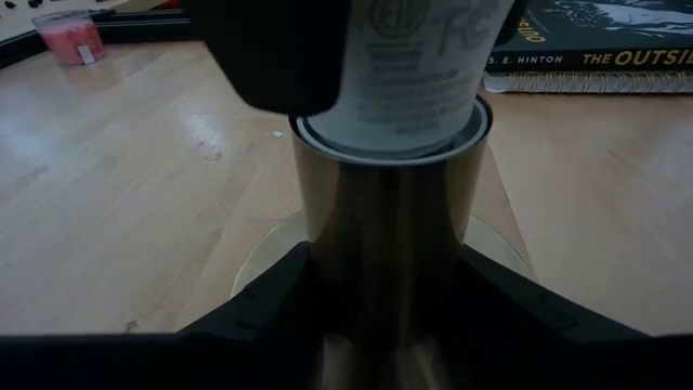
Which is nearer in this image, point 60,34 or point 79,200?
point 79,200

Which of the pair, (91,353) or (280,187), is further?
(280,187)

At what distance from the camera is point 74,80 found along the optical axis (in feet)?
1.029

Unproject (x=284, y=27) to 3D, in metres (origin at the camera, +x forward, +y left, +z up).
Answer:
(0.038, 0.007, 0.018)

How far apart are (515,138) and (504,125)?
1.5 cm

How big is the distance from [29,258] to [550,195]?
23.8 cm

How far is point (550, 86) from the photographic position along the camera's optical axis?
9.57 inches

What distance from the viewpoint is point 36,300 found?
0.134 m

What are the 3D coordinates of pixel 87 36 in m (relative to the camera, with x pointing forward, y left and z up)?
(0.335, 0.253, 0.155)

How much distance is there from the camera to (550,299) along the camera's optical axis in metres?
0.070

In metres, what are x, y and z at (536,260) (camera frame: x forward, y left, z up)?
(0.139, -0.075, -0.025)

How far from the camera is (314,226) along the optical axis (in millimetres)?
76

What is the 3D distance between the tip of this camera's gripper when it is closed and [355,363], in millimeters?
31

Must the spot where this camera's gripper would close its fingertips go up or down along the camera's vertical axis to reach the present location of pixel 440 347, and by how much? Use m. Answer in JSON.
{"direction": "down", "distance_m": 0.022}

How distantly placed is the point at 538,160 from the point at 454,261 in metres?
0.135

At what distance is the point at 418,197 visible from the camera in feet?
0.203

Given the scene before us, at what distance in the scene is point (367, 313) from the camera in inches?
3.31

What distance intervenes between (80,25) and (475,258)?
417mm

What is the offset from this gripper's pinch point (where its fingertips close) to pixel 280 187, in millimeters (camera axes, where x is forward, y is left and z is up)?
(70, 45, 24)

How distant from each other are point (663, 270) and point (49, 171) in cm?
30.6

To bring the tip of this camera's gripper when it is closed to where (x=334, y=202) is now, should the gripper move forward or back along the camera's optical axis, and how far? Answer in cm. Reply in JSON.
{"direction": "back", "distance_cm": 4.3}

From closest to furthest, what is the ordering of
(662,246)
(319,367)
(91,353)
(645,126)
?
1. (91,353)
2. (319,367)
3. (662,246)
4. (645,126)

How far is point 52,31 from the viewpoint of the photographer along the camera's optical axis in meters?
0.324

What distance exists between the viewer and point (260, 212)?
16.6 centimetres

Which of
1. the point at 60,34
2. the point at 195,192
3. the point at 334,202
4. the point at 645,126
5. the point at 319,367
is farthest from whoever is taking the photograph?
the point at 60,34

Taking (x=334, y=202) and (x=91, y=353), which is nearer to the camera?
(x=91, y=353)

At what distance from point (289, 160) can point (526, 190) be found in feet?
0.407
